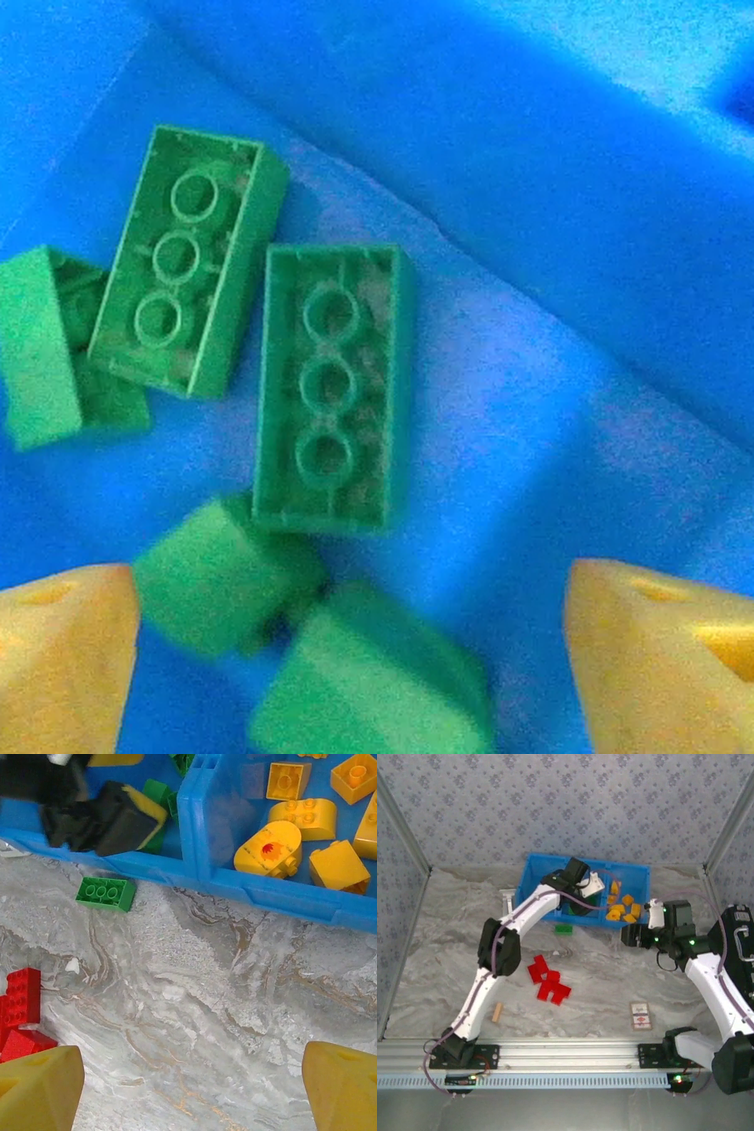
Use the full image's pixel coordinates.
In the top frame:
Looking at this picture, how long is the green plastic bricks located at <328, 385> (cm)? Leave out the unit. 6.4
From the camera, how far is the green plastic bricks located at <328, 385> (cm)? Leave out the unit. 15.2
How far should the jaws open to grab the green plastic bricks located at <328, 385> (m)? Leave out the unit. 0.034
